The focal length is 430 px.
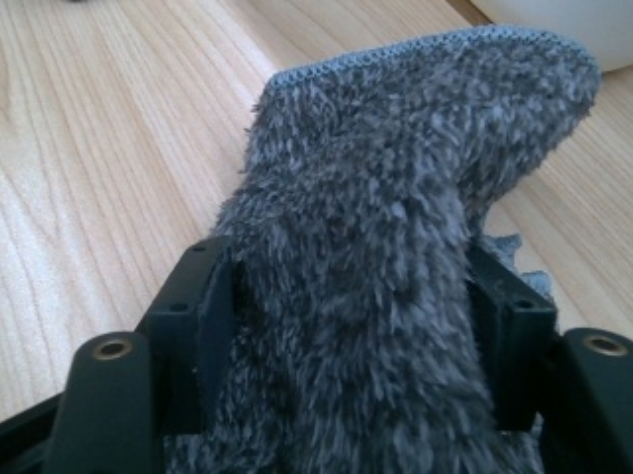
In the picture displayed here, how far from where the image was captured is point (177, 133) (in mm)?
140

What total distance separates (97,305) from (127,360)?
63mm

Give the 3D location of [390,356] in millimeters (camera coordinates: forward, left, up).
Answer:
(65, -11, -18)

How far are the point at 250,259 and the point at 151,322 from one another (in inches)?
1.14

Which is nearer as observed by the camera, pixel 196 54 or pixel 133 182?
pixel 133 182

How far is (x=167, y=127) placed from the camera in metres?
0.141

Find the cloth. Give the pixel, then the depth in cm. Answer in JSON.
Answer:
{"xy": [398, 257], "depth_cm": 7.1}

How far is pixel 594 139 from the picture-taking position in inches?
6.47

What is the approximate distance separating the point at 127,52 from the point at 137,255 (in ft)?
0.265

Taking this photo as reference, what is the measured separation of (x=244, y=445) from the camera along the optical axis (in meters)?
0.085

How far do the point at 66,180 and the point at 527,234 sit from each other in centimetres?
14.7

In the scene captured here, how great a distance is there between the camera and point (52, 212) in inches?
4.84

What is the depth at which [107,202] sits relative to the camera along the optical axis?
127 millimetres

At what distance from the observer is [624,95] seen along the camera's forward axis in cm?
17.6

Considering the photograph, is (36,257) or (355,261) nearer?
(355,261)

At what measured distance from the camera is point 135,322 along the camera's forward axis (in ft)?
0.371

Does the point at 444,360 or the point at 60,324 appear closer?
the point at 444,360

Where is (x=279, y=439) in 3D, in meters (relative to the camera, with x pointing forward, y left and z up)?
(0.084, 0.007, -0.040)
